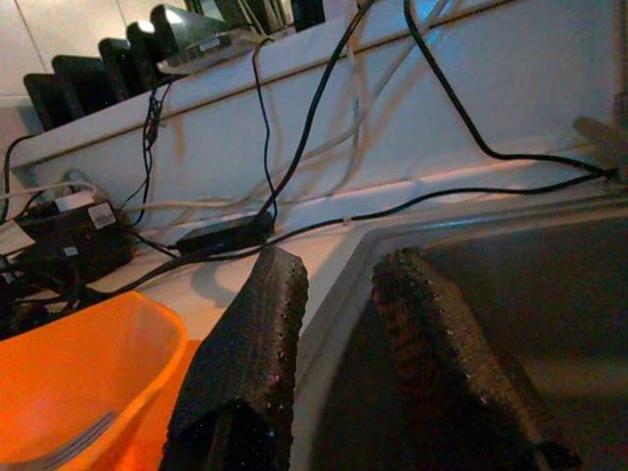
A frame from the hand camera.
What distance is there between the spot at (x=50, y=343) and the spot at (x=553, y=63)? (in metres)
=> Just about 0.510 m.
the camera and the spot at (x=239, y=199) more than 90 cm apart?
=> No
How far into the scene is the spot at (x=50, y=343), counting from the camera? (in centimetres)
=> Estimated at 25.7 cm.
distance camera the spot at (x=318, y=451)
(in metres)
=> Looks like 0.196 m.
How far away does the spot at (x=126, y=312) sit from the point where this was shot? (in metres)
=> 0.256 m.
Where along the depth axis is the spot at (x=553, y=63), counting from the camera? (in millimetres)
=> Around 399 mm.
